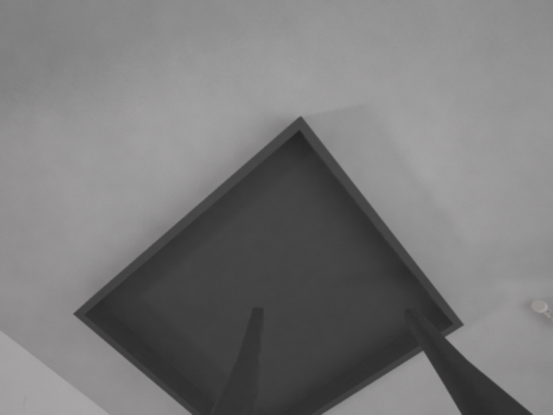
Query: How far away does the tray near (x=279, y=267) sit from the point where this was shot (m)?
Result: 0.162
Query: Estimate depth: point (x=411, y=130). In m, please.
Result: 0.145
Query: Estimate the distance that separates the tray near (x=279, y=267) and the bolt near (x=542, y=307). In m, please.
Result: 0.156
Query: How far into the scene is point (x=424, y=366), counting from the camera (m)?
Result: 0.184
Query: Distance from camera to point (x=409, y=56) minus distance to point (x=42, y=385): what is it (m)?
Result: -0.055
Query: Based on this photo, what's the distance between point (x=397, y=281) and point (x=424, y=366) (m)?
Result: 0.068
